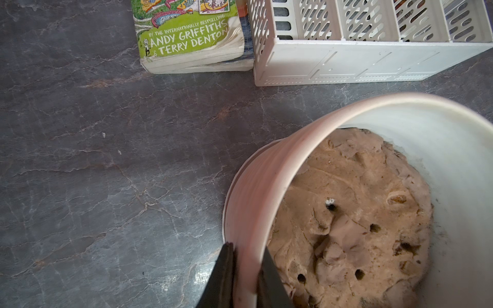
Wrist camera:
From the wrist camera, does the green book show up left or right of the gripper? left
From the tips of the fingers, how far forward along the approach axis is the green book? about 19.4cm
